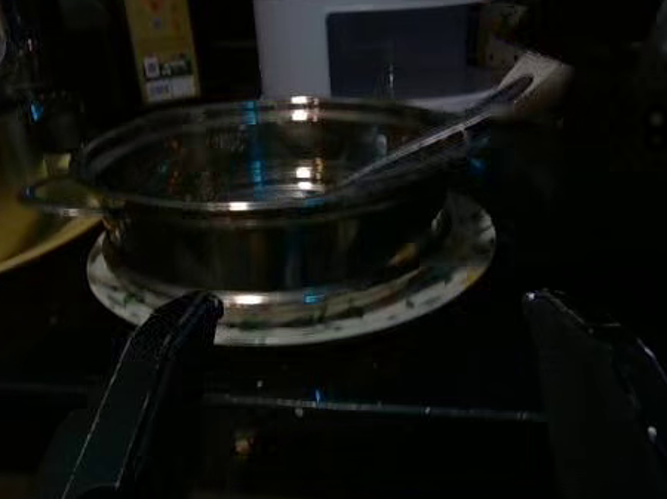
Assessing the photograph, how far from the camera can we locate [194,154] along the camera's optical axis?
12.50 inches

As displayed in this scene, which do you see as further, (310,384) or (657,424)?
(310,384)

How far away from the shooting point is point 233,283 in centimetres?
23.9

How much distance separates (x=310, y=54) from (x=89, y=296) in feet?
0.963

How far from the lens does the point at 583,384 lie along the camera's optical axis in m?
0.086

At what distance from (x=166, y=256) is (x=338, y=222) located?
0.072 meters

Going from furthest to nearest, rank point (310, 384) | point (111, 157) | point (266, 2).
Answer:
point (266, 2) > point (111, 157) > point (310, 384)

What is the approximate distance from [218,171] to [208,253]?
0.098m

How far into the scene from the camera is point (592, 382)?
82 mm

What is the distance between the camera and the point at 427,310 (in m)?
0.240

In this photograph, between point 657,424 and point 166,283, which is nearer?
point 657,424

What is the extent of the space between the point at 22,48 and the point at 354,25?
282 millimetres

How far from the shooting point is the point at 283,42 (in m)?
0.500

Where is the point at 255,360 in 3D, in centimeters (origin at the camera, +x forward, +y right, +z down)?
(22.9, -2.9, 4.2)

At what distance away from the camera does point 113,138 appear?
0.972 feet

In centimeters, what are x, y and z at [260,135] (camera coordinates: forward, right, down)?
(32.5, -3.9, -6.2)

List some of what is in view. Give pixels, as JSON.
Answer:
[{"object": "spoon", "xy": [443, 139]}]

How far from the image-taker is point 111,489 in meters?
0.063
